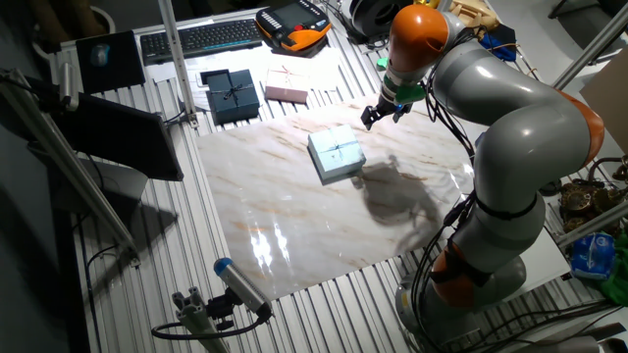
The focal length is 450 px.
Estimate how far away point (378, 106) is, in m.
1.246
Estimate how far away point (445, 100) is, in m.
0.883
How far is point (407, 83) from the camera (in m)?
1.101
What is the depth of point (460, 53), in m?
0.865
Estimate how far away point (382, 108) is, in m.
1.237
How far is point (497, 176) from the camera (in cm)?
73.2
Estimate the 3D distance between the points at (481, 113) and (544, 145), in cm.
17.2
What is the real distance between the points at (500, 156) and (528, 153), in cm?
4.0
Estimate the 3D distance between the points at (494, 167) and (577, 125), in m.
0.143
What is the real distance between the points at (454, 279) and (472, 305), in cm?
7.9
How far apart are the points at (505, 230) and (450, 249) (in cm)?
14.6
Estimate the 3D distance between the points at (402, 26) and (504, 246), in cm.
50.5
